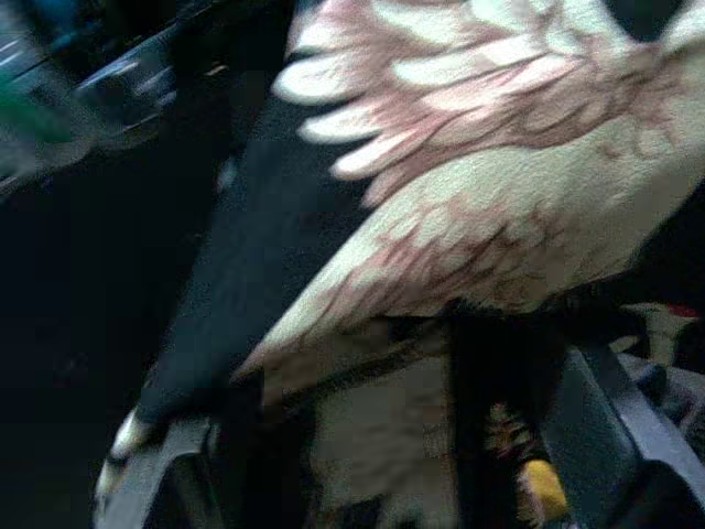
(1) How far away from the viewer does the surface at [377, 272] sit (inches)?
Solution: Approx. 2.6 inches.
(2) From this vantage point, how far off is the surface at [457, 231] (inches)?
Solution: Approx. 2.6 inches.
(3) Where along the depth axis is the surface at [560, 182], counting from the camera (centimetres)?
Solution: Approx. 6.7 centimetres.
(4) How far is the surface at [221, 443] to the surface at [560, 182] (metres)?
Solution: Approx. 0.066 metres.
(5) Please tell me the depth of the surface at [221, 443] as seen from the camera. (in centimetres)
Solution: Approx. 6.9 centimetres.
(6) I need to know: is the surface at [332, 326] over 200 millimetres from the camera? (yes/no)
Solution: No.
